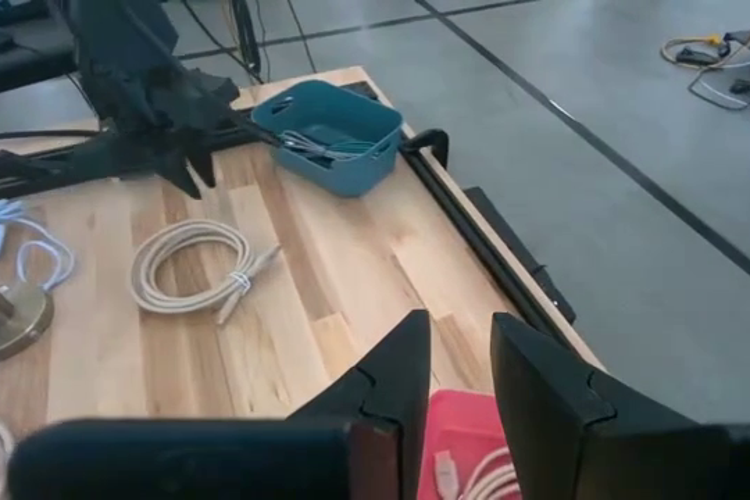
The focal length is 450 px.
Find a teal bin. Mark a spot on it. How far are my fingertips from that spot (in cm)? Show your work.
Where the fingertips would meet: at (462, 328), depth ≈ 10.9 cm
Teal bin: at (317, 110), depth ≈ 73.4 cm
Forward = object depth − fingertip depth = 73.4 − 10.9 = 62.5 cm
Right of the fingertips ≈ -17.7 cm
Down from the fingertips ≈ -24.9 cm
Straight-line distance = √(forward² + right² + down²) = √(62.5² + (-17.7)² + (-24.9)²) = 69.6 cm
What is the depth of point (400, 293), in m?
0.547
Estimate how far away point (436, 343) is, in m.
0.504
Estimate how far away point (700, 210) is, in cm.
200.1
